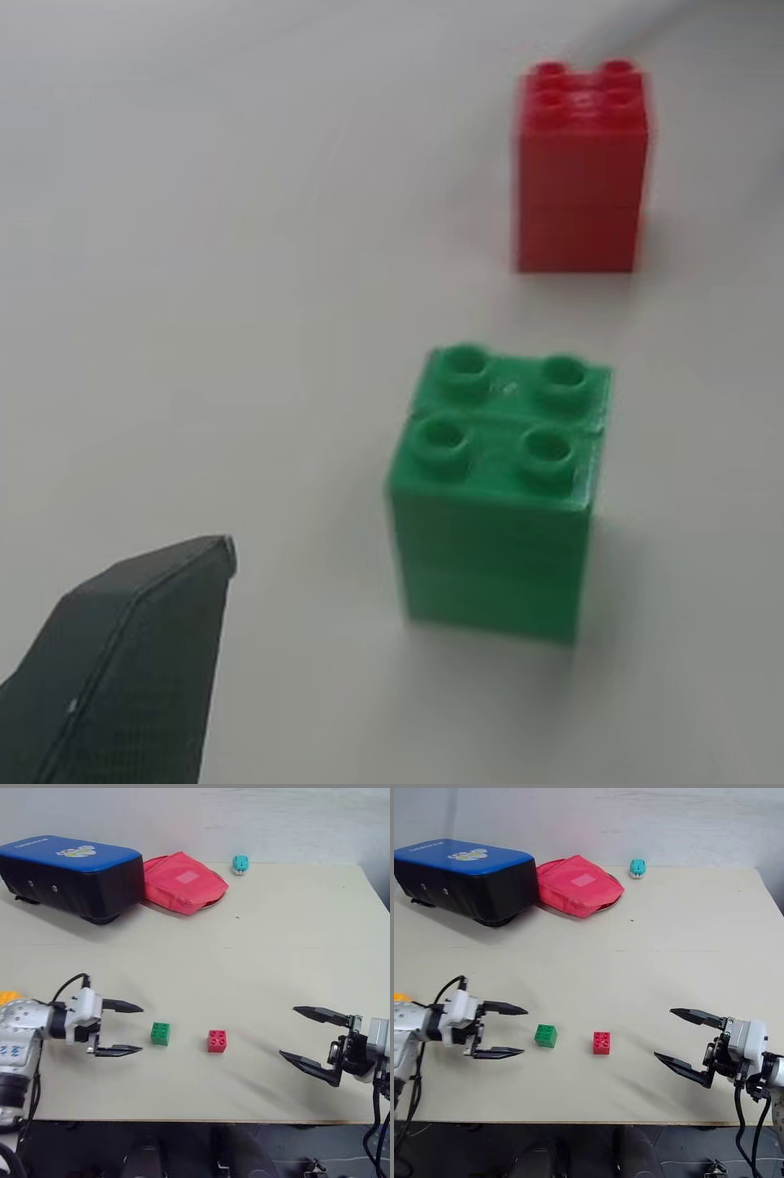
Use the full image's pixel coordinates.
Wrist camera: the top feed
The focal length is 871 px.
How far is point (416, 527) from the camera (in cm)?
13.7
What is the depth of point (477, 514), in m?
0.131
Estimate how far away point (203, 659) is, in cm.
8.8
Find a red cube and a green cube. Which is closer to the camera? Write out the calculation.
Red cube: pixel (582, 163), depth ~ 19.8 cm
Green cube: pixel (502, 486), depth ~ 13.0 cm
Depths: 13.0 < 19.8
Closer to the camera: green cube
